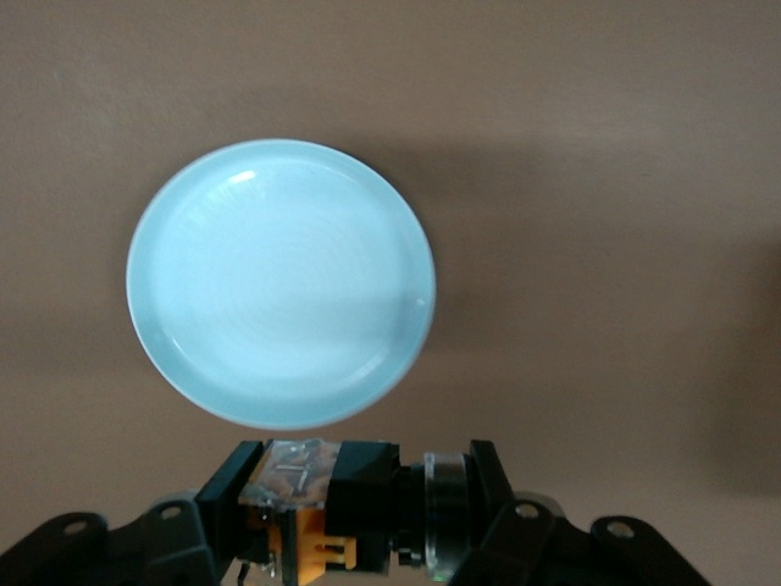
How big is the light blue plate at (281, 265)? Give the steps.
Physical size ≈ 18.4 cm
Opposite edges: (127, 285), (433, 285)
Size in pixels = 433 − 127 = 306 px
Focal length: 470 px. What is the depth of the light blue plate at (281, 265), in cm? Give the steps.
Depth = focal length × physical size / size in pixels = 470 × 18.4 / 306 = 28.3 cm
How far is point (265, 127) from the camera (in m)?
0.280
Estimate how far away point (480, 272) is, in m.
0.330
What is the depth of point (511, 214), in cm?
32.1
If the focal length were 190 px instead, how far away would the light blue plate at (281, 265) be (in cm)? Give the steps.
Depth = focal length × physical size / size in pixels = 190 × 18.4 / 306 = 11.4 cm
